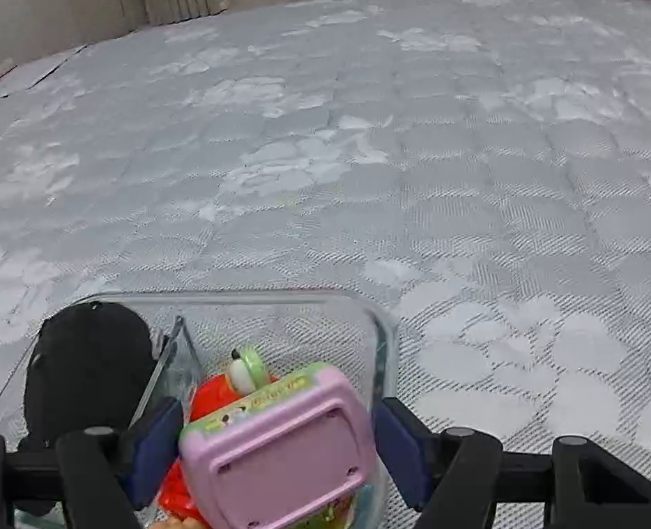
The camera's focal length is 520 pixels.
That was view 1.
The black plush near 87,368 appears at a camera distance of 21 cm.
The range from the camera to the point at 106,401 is 21 cm.
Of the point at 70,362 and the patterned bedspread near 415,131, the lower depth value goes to the point at 70,362.
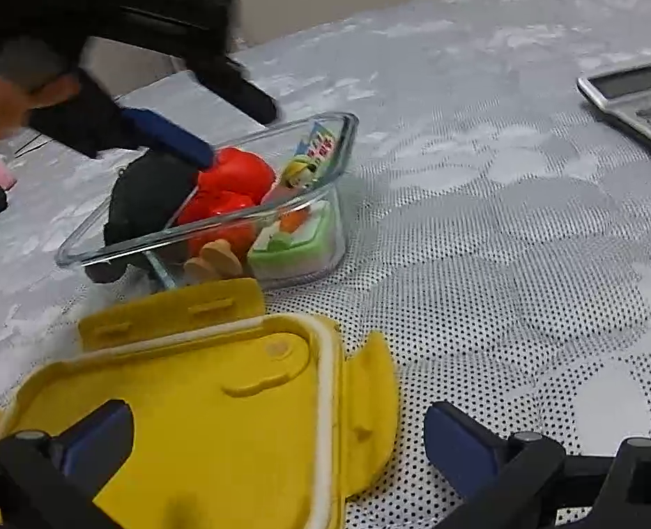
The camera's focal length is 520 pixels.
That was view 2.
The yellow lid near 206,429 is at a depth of 20 cm.
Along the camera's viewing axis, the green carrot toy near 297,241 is 28 cm out.
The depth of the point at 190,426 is 20 cm.
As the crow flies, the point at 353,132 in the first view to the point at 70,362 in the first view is 37 cm.
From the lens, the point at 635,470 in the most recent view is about 7 cm away.
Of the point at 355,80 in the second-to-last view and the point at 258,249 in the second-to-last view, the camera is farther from the point at 355,80 in the second-to-last view.
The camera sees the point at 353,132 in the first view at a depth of 50 cm.
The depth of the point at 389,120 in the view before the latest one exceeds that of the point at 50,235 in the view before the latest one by 8 cm.
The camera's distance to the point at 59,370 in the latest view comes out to 26 cm.
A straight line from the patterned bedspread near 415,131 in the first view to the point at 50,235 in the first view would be 36 cm long.
